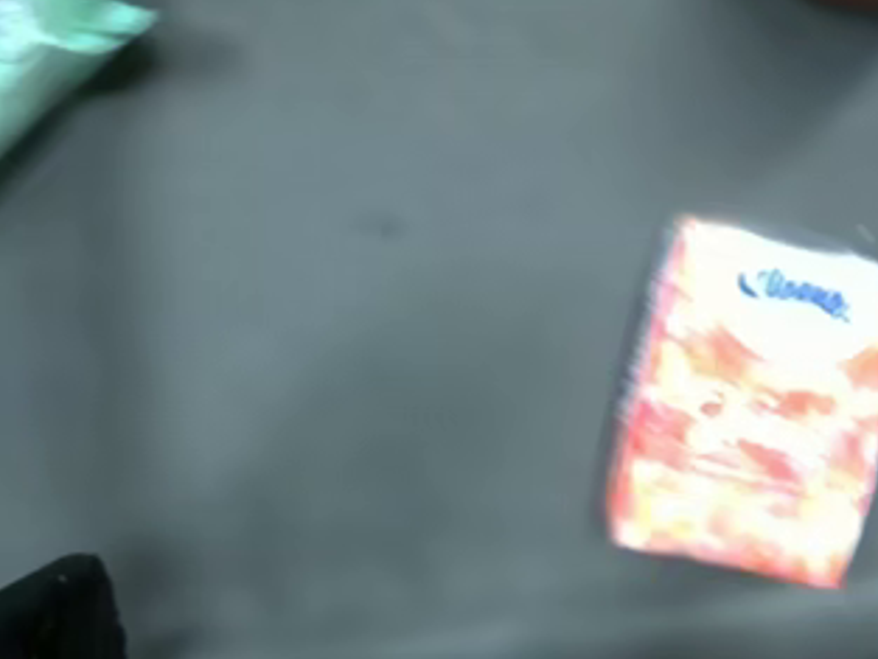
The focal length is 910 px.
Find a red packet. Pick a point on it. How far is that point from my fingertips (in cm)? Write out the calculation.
Where the fingertips would meet: pixel (554, 603), depth ≈ 9.5 cm
Red packet: pixel (775, 349), depth ≈ 19.4 cm
Ahead = object depth - fingertip depth = 19.4 - 9.5 = 9.9 cm
Right of the fingertips ≈ 4.6 cm
Down from the fingertips ≈ -1.9 cm
Straight-line distance = √(ahead² + right² + down²) = √(9.9² + 4.6² + (-1.9)²) = 11.1 cm
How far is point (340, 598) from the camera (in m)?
0.216
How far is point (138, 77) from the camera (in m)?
0.199
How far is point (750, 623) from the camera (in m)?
0.219
